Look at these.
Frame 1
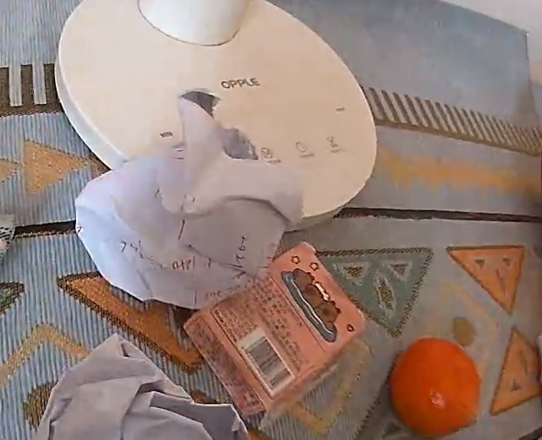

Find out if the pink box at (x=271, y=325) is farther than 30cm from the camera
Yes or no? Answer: no
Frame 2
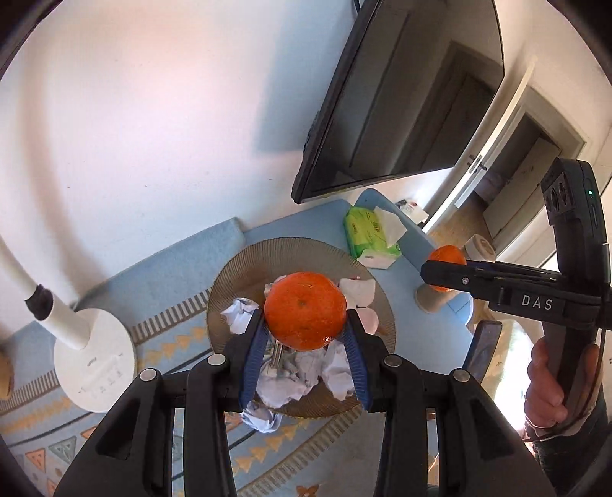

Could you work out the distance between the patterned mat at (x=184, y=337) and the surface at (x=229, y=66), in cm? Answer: 34.9
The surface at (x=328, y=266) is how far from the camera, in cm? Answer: 38.8
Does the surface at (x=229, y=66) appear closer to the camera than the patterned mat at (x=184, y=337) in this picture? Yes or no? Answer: yes
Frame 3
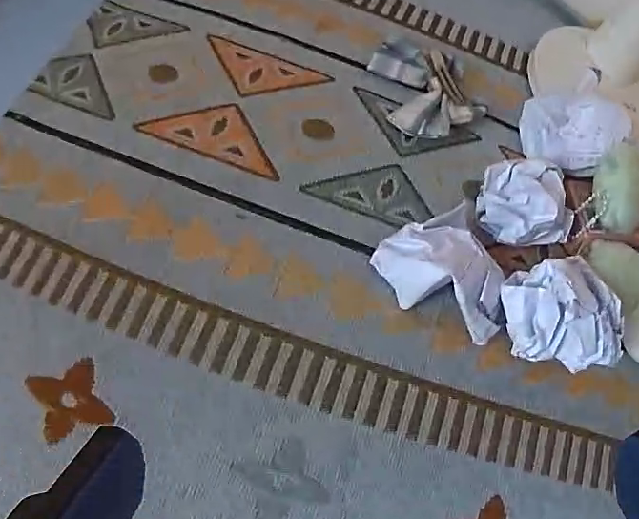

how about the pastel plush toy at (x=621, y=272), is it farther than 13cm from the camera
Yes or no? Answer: yes
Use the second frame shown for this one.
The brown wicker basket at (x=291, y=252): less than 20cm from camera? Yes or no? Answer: no
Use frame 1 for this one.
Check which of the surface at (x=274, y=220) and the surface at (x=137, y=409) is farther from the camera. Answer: surface at (x=274, y=220)
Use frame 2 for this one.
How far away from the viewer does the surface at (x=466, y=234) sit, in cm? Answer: 252.6
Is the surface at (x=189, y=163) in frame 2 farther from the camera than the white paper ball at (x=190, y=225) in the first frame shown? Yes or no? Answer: yes
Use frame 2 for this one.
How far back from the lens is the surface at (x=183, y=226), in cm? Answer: 32.6
